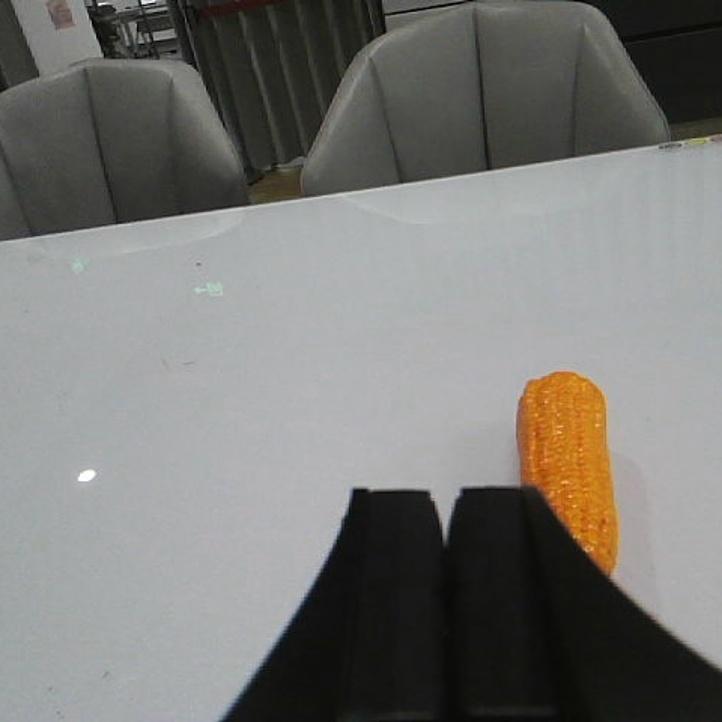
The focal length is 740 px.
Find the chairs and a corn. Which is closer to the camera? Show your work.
Chairs: pixel (486, 92), depth: about 103.3 cm
Corn: pixel (569, 458), depth: about 33.7 cm
Compare the depths: 33.7 < 103.3
Answer: corn
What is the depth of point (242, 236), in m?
0.81
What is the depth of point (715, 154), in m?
0.78
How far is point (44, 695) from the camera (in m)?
0.32
